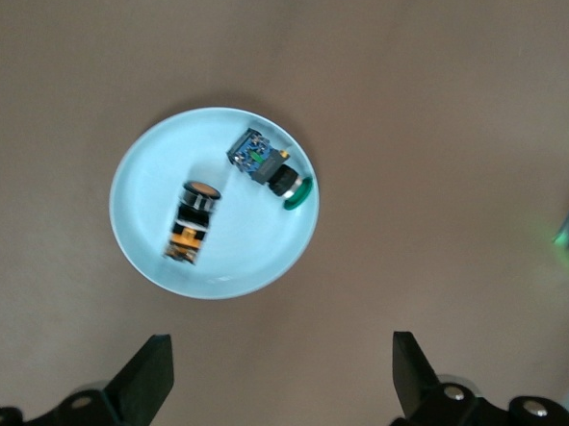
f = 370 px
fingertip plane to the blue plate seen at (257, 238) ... 8.6 inches
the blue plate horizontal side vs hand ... left
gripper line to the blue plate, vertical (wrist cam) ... 0.1 inches up
